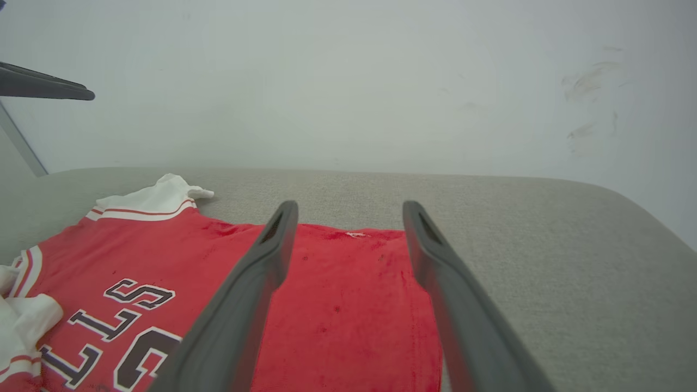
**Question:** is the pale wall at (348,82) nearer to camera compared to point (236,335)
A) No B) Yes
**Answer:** A

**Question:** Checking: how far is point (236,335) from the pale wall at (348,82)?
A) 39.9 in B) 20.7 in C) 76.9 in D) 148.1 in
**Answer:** B

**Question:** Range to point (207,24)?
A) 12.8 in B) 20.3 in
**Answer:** B

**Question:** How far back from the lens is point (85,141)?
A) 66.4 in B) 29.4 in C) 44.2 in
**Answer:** B

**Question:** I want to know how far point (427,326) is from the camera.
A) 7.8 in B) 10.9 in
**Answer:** A

